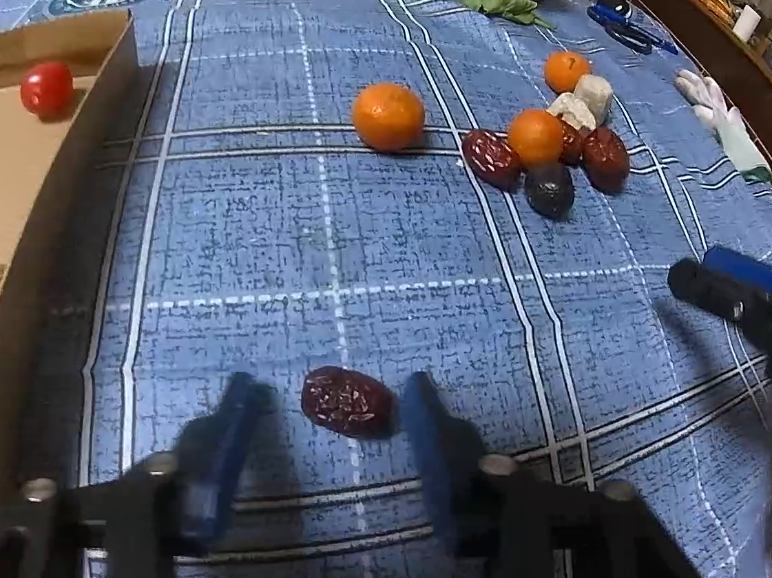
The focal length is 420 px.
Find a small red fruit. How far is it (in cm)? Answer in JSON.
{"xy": [47, 89], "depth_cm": 15.7}
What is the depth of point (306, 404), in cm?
11.6
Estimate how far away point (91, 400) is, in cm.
11.5
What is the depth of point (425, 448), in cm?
8.7
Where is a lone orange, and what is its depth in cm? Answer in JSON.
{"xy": [388, 116], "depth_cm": 16.8}
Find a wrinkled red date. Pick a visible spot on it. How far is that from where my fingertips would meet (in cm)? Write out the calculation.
Where the fingertips would meet: pixel (326, 383), depth ≈ 13.1 cm
Wrinkled red date: pixel (346, 403), depth ≈ 11.3 cm
Forward = object depth - fingertip depth = 11.3 - 13.1 = -1.8 cm
Right of the fingertips ≈ 0.6 cm
Down from the fingertips ≈ 0.1 cm
Total distance = sqrt(forward^2 + right^2 + down^2) = sqrt((-1.8)^2 + 0.6^2 + 0.1^2) = 1.9 cm
